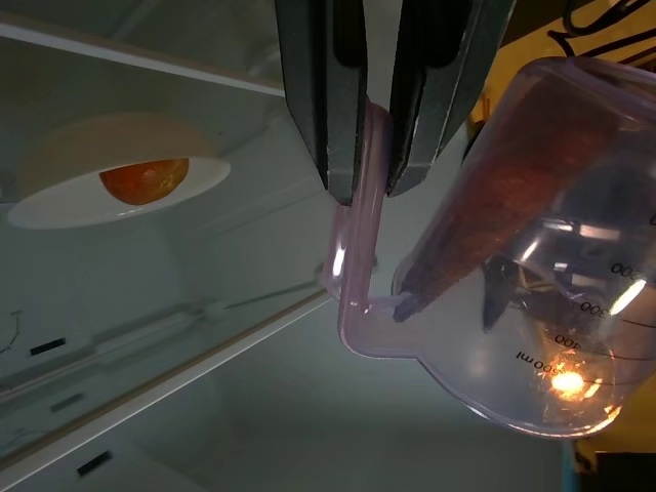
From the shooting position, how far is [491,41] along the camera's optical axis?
0.213ft

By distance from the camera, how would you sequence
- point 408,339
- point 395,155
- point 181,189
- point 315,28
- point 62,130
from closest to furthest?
point 315,28
point 395,155
point 408,339
point 62,130
point 181,189

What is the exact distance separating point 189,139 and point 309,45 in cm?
25.0

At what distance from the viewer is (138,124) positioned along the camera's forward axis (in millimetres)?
267

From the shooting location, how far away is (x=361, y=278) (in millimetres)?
109

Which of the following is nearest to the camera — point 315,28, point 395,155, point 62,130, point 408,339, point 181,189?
point 315,28

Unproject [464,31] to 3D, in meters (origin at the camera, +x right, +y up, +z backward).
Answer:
(0.021, 0.035, -0.063)

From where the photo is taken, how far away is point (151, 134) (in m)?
0.27

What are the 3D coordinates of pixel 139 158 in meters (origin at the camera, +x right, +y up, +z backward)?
(-0.117, 0.059, -0.252)

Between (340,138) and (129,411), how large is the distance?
0.524 feet

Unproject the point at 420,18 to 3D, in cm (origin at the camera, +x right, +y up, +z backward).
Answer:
(1.5, 3.9, -6.7)

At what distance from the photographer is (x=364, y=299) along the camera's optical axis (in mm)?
115

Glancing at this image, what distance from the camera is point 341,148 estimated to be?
0.261 feet

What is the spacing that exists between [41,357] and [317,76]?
0.45 meters

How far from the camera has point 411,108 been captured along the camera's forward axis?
7.5 centimetres

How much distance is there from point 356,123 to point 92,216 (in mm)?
354

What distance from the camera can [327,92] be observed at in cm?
6.9

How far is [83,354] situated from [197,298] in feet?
0.48

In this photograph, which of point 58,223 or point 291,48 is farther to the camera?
point 58,223

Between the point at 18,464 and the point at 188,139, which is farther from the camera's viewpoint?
the point at 188,139

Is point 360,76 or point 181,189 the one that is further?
point 181,189

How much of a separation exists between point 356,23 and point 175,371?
0.627 ft

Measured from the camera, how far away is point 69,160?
239 millimetres
